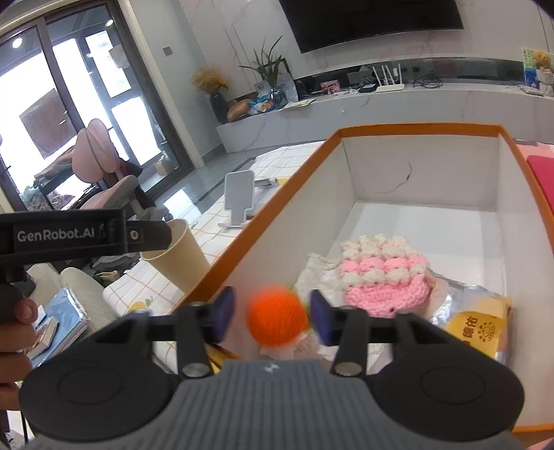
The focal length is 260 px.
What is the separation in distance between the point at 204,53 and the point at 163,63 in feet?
1.352

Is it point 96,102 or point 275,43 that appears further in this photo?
point 96,102

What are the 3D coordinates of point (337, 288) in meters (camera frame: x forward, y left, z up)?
(0.194, -0.049, -0.043)

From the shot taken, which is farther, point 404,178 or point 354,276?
point 404,178

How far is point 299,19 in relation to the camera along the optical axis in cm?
135.6

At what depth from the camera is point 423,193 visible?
282 millimetres

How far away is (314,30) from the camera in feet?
4.518

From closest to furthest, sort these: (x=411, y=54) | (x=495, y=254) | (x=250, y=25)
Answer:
(x=495, y=254), (x=411, y=54), (x=250, y=25)

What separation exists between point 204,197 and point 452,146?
1712 mm

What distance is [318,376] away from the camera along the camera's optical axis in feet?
0.180

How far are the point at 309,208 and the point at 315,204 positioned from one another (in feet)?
0.042

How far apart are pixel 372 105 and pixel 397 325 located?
1698 millimetres

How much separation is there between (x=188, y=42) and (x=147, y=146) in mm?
1313

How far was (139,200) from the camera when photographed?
1.586 m

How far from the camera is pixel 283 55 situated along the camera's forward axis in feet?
5.637

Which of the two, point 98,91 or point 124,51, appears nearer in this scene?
point 124,51

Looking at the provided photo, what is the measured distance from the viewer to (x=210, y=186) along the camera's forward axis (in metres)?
1.929

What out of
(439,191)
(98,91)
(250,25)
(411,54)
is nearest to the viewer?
(439,191)

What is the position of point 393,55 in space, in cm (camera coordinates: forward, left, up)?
(130.4, -80.4, 119.6)

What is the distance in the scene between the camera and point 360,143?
0.293 meters

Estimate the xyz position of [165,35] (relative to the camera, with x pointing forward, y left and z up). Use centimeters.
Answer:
(180.9, 105.2, 192.5)

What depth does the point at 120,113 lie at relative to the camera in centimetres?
234.2

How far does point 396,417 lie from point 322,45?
1.969m
